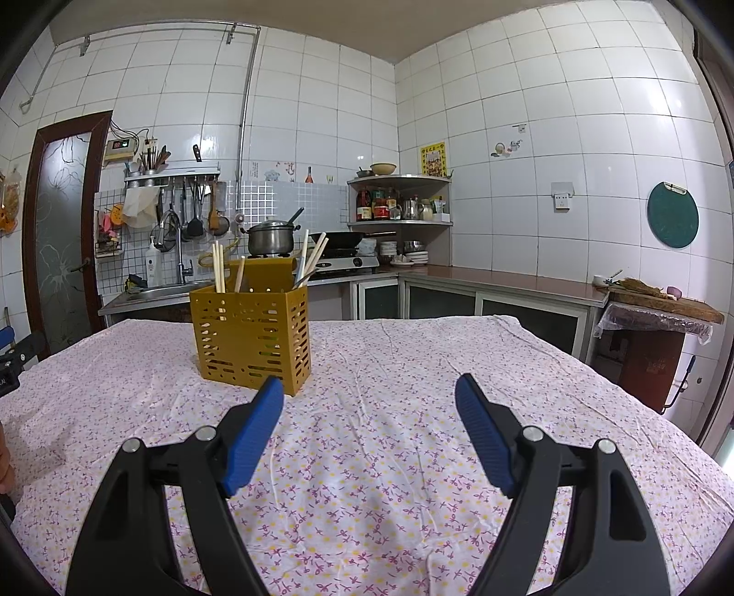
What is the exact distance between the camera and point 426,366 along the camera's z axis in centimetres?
40.6

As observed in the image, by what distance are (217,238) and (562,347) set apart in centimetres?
183.0

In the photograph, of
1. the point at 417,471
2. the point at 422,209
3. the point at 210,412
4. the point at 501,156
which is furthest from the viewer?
the point at 422,209

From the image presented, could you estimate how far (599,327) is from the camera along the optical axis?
0.79 meters

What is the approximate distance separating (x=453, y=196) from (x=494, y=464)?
2.06 m

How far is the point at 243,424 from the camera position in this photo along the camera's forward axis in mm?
77

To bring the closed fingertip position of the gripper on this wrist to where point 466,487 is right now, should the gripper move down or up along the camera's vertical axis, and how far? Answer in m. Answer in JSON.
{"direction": "down", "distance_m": 0.112}

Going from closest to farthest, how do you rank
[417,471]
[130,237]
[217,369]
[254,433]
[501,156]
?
[254,433], [417,471], [217,369], [130,237], [501,156]

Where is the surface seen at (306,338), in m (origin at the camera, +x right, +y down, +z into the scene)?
(-0.084, 0.052, 0.383)

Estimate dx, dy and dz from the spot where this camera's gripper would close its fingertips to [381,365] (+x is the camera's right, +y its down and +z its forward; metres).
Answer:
(0.020, 0.060, 0.288)

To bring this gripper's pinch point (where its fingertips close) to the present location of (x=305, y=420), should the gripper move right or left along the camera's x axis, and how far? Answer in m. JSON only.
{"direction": "left", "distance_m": 0.068}

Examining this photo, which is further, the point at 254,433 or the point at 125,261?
the point at 125,261

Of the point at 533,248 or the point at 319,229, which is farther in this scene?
the point at 319,229

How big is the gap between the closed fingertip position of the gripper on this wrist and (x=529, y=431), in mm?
77

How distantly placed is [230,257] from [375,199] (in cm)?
108.3

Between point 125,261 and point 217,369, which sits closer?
point 217,369

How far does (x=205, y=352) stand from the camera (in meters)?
0.34

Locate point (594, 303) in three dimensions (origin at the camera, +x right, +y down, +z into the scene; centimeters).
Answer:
(80.9, 0.7, 77.1)

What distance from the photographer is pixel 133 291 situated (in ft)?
3.44

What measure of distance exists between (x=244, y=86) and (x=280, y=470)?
2.10 meters

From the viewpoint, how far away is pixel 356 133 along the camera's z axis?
1940mm

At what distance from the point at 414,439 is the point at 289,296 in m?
0.21

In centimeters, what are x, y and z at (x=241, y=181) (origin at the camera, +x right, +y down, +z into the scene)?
(-77.6, -73.5, 150.4)

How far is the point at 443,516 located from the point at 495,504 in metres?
0.04

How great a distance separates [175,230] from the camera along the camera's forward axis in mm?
1229

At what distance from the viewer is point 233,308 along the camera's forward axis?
32.2 centimetres

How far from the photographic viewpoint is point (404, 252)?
83.06 inches
